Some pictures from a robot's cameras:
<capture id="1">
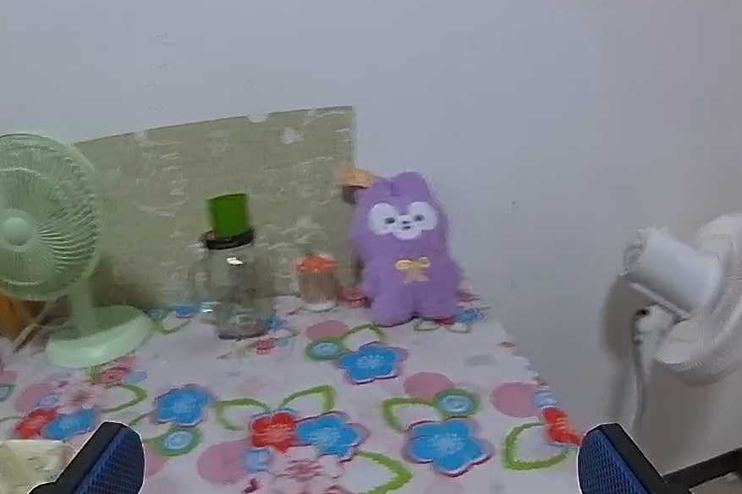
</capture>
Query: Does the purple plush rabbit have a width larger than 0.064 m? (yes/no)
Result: yes
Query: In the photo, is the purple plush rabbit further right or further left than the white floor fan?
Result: left
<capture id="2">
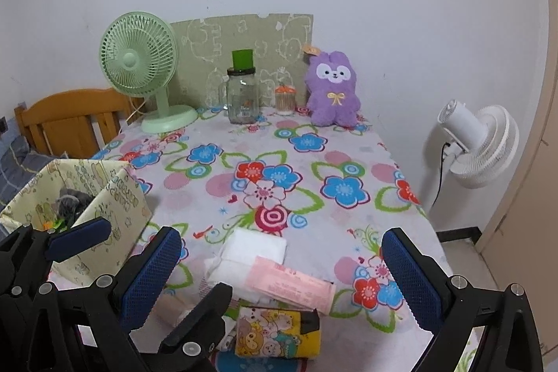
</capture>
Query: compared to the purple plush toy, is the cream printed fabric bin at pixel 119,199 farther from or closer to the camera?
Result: closer
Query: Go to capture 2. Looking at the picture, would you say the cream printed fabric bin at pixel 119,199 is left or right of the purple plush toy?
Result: left
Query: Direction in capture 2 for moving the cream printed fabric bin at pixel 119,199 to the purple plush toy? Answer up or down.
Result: up
